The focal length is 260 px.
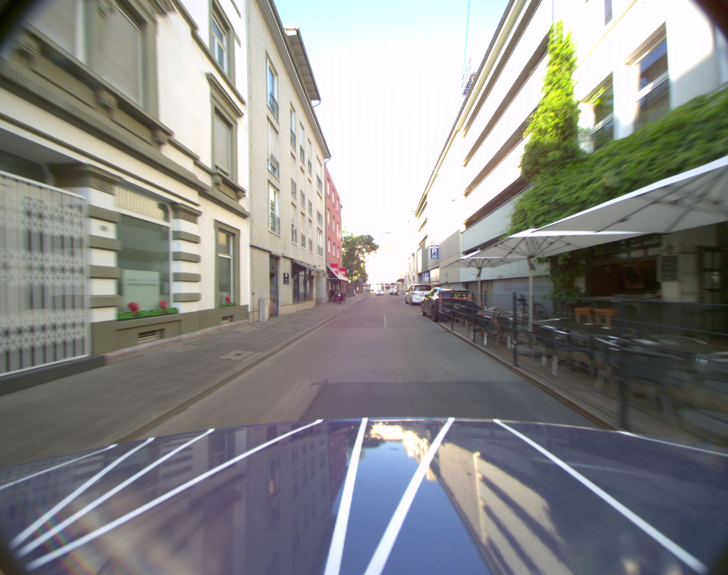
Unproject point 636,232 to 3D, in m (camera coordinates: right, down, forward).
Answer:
(3.73, -0.80, 3.52)

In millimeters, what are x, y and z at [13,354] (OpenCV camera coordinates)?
(-4923, 897, 3579)

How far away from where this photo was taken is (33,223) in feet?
14.3

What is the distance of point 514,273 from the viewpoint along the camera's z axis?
1237cm

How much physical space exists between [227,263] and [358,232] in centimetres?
4216

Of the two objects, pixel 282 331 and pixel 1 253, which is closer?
pixel 1 253

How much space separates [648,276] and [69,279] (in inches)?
598

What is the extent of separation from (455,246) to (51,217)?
22298 mm

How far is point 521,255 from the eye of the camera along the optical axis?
5.94 m

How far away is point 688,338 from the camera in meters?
5.76

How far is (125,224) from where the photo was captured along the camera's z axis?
17.6 feet

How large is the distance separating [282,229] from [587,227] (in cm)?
1281

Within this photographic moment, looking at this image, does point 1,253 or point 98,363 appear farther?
point 98,363

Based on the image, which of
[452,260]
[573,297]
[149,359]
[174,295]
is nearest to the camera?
[149,359]

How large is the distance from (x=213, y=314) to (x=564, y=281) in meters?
11.6

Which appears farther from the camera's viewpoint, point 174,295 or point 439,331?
point 439,331

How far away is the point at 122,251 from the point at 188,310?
2075 millimetres

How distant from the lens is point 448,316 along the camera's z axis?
8.65m

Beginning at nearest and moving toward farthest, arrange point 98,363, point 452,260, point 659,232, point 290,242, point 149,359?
point 659,232
point 98,363
point 149,359
point 290,242
point 452,260

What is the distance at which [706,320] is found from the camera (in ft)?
17.9

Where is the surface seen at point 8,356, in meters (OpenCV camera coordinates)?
(-4.91, 0.91, 3.51)

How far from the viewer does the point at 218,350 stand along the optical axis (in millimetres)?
6471

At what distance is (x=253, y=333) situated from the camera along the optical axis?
877cm
